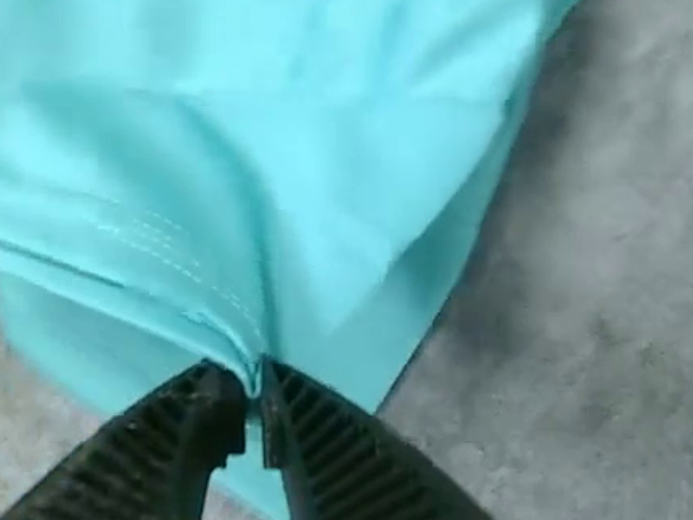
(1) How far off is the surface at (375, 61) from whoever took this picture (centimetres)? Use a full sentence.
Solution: The distance from the camera to the surface at (375, 61) is 19.5 centimetres.
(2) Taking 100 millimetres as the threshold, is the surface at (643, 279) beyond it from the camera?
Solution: yep
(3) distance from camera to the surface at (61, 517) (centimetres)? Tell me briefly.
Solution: The surface at (61, 517) is at a depth of 8.7 centimetres.
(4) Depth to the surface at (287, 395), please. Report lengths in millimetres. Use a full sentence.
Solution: The z-distance from the camera to the surface at (287, 395) is 122 millimetres.
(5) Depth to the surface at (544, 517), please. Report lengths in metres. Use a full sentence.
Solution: From the viewpoint of this photo, the surface at (544, 517) is 0.206 metres away.
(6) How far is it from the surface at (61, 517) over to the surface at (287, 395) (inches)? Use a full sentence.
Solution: A straight line from the surface at (61, 517) to the surface at (287, 395) would be 1.7 inches long.
